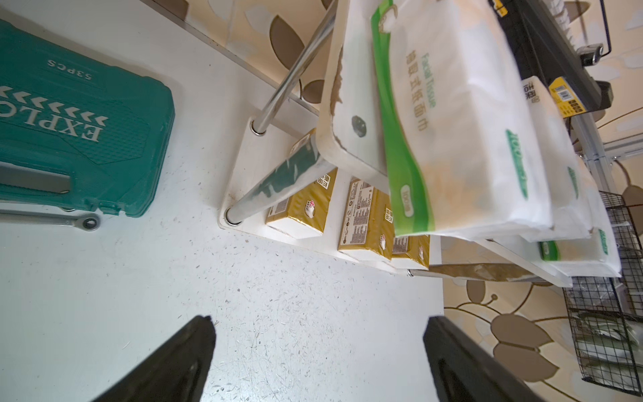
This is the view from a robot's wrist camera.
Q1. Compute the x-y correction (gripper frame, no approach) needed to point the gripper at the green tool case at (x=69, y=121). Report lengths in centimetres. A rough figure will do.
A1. The gripper should go 30 cm to the left and 4 cm up.

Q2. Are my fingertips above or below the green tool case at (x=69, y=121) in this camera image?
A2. The fingertips appear below the green tool case at (x=69, y=121) in the camera image.

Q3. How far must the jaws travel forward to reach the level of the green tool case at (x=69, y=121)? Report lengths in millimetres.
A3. Estimated 220 mm.

